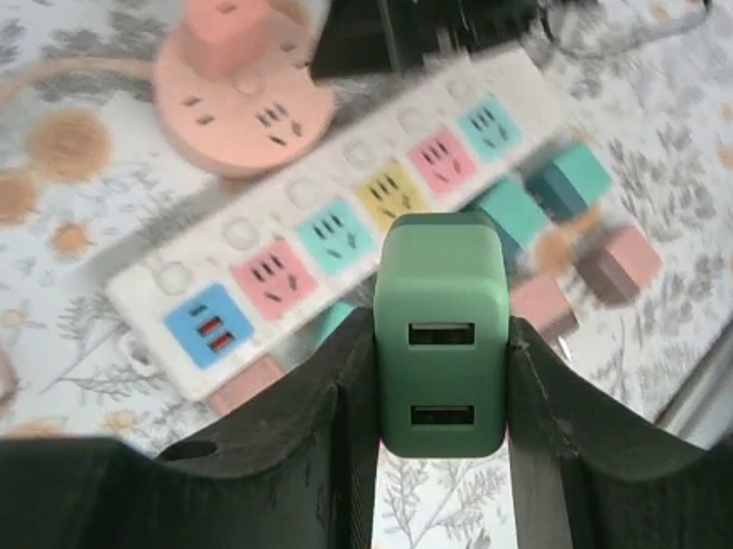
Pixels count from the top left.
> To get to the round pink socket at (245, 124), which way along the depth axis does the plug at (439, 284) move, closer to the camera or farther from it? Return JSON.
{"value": "farther"}
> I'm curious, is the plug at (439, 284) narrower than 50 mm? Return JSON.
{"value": true}
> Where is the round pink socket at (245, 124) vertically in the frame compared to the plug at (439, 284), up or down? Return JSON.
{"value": "up"}
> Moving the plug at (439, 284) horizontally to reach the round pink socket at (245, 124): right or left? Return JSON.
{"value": "left"}
